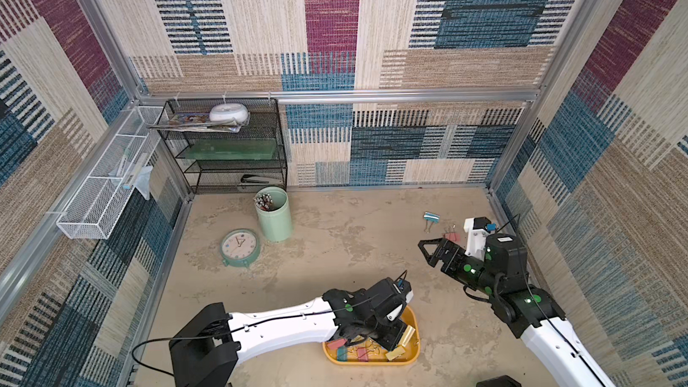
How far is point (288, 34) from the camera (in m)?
0.829
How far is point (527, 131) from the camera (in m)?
1.052
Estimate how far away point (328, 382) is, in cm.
80.7
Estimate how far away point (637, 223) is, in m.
0.685
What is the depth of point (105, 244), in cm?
81.7
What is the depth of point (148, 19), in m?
0.796
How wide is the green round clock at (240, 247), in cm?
12.9
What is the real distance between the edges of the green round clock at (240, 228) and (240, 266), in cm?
13.0
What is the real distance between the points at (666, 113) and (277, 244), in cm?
98.2
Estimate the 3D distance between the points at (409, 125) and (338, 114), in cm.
24.4
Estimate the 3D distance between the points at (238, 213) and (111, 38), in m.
0.604
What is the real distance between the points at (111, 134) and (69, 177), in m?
0.170
